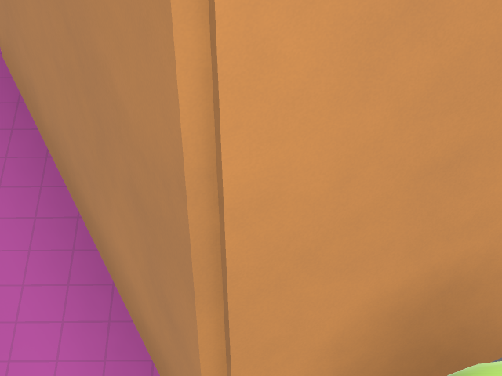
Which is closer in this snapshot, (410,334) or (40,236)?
(410,334)

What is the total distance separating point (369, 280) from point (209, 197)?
0.077 m

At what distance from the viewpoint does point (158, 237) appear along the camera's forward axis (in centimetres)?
32.1

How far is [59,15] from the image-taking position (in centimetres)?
35.2

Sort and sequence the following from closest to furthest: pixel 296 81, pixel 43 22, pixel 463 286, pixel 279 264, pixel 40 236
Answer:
1. pixel 296 81
2. pixel 279 264
3. pixel 463 286
4. pixel 43 22
5. pixel 40 236

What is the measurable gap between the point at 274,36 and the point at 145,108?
53 millimetres

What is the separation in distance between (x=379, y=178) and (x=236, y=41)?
0.077m

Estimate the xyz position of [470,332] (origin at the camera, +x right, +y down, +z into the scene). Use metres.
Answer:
(0.079, 0.052, 0.383)

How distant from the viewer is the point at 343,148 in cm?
28.0

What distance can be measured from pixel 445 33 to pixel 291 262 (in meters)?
0.080

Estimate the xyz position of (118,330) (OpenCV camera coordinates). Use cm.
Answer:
(-5.3, 5.6, 42.3)

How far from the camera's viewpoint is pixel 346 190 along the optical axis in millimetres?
293

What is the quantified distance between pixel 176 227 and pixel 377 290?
3.02 inches

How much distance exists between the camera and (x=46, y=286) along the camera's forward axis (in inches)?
17.28

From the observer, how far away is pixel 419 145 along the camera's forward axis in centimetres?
29.4

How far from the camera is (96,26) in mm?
303

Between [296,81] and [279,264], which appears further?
[279,264]

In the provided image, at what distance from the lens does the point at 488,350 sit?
0.400 meters

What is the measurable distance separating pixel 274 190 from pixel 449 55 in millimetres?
57

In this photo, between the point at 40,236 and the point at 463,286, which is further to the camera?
the point at 40,236

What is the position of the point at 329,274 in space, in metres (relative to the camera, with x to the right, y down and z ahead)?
(0.023, 0.026, 0.318)

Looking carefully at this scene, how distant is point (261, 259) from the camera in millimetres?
297

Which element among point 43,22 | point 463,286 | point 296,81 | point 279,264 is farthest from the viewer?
point 43,22
